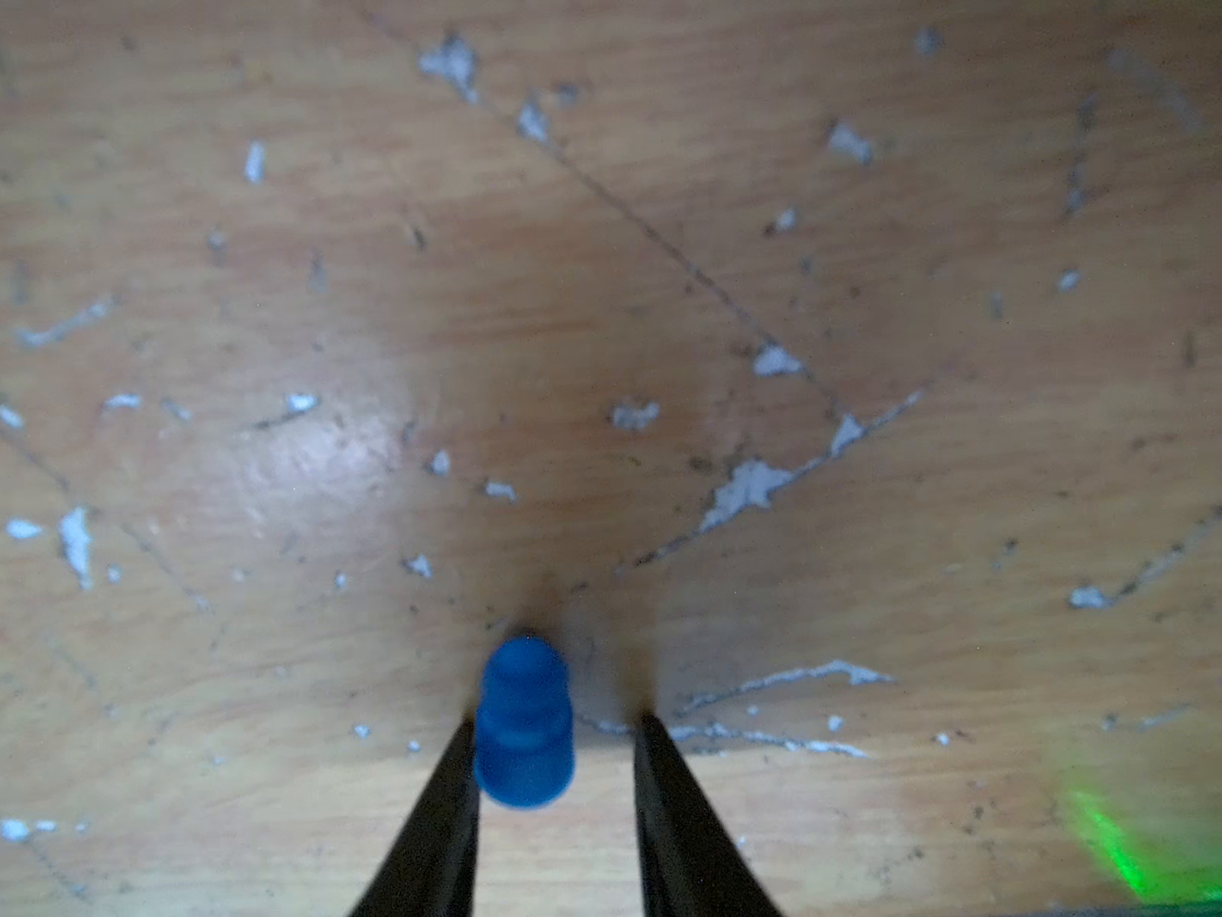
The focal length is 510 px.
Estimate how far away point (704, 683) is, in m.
0.087
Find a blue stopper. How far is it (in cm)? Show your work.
Pixel: (525, 711)
Edge pixels: (476, 722), (572, 722)
Apparent span = 572 - 476 = 96 px
Physical span ≈ 1.4 cm
Depth = focal length · physical span / apparent span = 510 · 1.4 / 96 = 7.4 cm
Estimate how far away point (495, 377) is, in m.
0.065
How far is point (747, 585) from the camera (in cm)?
7.9
